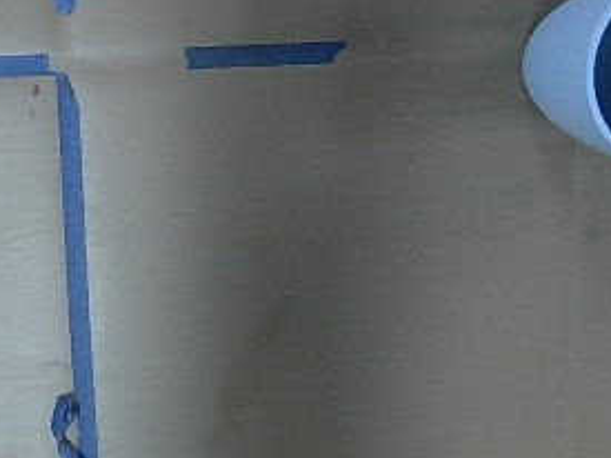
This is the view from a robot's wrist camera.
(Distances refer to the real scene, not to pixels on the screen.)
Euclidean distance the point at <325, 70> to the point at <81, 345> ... 176 mm
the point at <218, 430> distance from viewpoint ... 509 mm
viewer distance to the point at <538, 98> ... 463 mm
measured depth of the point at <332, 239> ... 495 mm
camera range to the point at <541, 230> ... 506 mm
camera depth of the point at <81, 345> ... 492 mm
